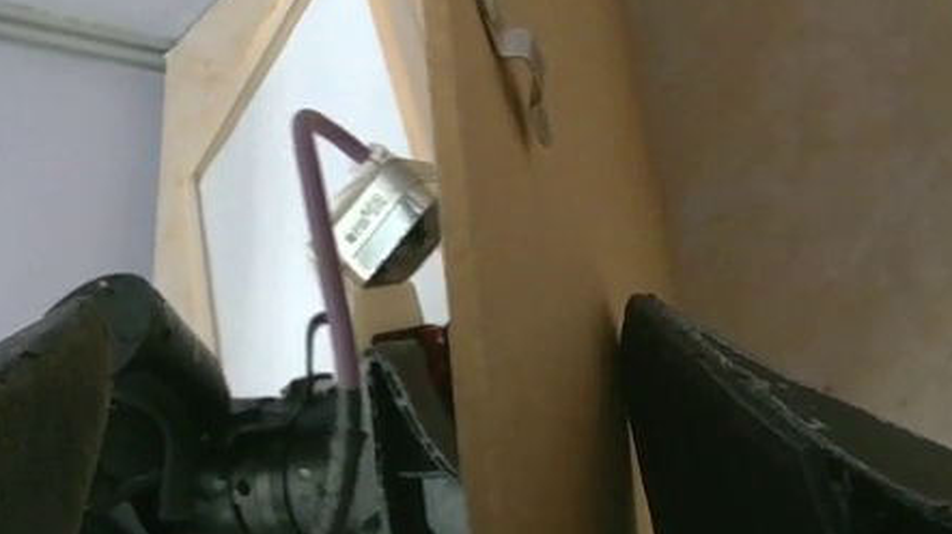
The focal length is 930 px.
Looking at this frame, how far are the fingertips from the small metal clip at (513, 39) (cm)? 4.9
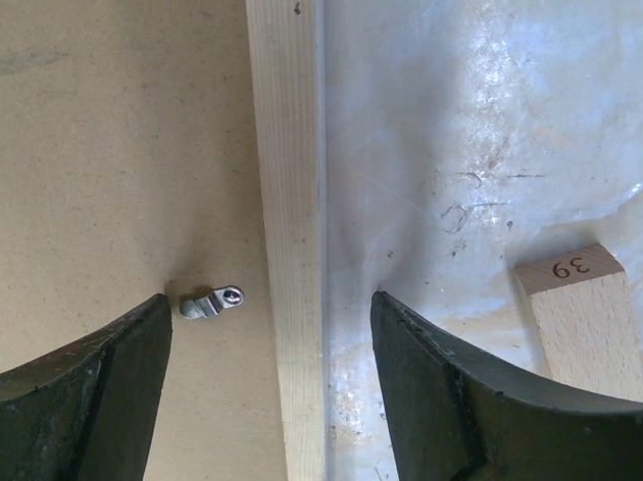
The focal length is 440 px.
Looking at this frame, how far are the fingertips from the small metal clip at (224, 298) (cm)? 1.9
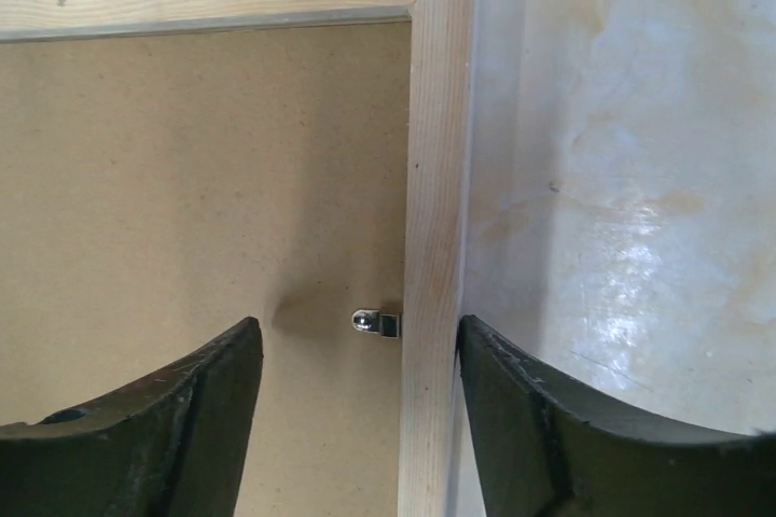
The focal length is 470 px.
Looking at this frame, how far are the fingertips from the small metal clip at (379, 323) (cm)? 0.8
